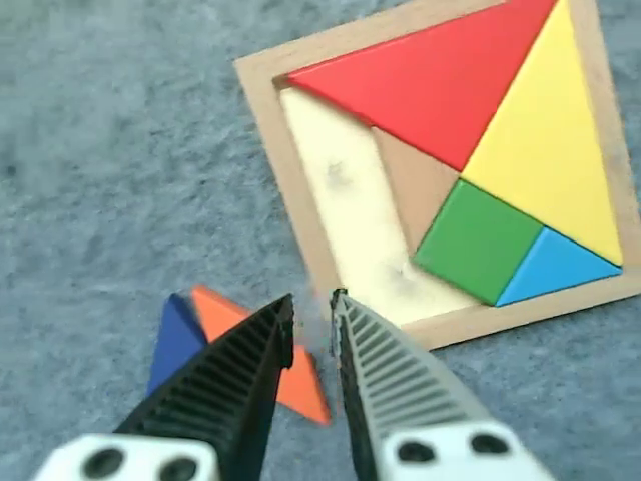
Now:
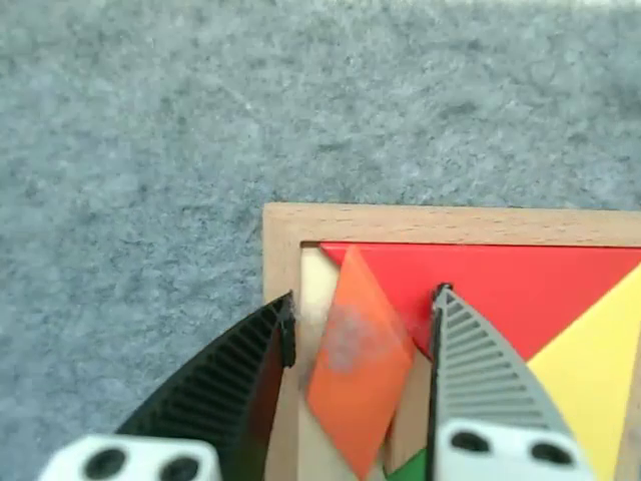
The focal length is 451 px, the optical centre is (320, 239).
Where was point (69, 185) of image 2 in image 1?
[101, 105]
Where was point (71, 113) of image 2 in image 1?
[84, 51]
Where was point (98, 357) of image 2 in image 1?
[165, 228]
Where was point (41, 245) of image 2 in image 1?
[98, 156]
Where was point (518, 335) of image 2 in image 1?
[471, 97]
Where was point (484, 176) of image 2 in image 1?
out of view
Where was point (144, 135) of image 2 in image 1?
[138, 48]
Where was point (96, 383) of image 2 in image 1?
[170, 249]
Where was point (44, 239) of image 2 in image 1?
[98, 151]
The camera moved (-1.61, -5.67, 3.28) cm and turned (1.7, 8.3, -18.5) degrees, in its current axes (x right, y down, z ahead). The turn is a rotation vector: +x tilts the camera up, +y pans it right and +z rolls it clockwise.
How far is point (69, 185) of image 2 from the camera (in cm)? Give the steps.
In image 1: (101, 105)
Lens distortion: small
Corrected for the turn = (101, 105) rotated by (-1.7, -8.3, 18.5) degrees = (75, 32)
Shift in y = 32 - 185 = -153 px
Pixels from centre = 32 - 239 = -207 px
Depth = (focal length * move down - pixels from centre * move ahead) / shift = (451 * (-5.67) - (-207) * 3.28) / (-153) = (-2557.17 - (-678.96)) / (-153) = -1878.21 / (-153) = 12.3 cm
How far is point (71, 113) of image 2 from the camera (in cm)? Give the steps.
In image 1: (84, 51)
Lens distortion: small
Corrected for the turn = (84, 51) rotated by (-1.7, -8.3, 18.5) degrees = (77, -28)
Shift in y = -28 - 113 = -141 px
Pixels from centre = -28 - 239 = -267 px
Depth = (focal length * move down - pixels from centre * move ahead) / shift = (451 * (-5.67) - (-267) * 3.28) / (-141) = (-2557.17 - (-875.76)) / (-141) = -1681.41 / (-141) = 11.9 cm
